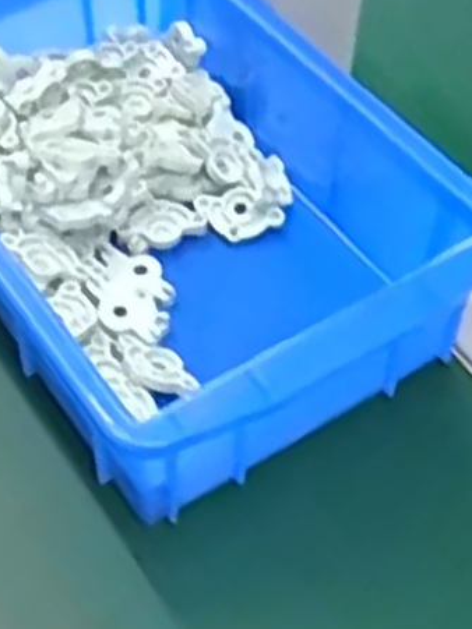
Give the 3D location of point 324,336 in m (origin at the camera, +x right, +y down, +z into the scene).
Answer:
(0.023, 0.006, 0.292)

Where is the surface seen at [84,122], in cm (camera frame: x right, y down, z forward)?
(-5.3, -6.7, 38.1)

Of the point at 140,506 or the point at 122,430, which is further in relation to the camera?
the point at 140,506

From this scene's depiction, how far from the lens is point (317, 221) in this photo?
392 mm

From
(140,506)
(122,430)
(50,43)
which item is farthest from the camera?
(50,43)

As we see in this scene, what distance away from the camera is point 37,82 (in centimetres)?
38.6

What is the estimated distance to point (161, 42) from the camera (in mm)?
421

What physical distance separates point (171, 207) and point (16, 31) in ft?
0.29

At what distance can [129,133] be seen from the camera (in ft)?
1.26

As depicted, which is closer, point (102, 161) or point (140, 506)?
point (140, 506)

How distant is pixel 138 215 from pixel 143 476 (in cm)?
11.0

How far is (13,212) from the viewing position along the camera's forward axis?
1.180 ft

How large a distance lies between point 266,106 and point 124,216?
75mm

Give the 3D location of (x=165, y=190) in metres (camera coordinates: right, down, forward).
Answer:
(-0.025, -0.043, 0.384)

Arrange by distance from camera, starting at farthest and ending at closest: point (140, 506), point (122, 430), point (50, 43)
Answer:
point (50, 43) → point (140, 506) → point (122, 430)

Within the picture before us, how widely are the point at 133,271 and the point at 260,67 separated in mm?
97

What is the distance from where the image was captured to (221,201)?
15.21 inches

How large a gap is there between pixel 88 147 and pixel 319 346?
128 millimetres

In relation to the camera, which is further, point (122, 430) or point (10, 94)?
point (10, 94)

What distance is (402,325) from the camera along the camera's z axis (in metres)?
0.30

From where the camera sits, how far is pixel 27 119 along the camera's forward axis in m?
0.38

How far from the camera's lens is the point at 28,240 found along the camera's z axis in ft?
1.18

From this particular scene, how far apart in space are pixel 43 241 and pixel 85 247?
1.6 cm
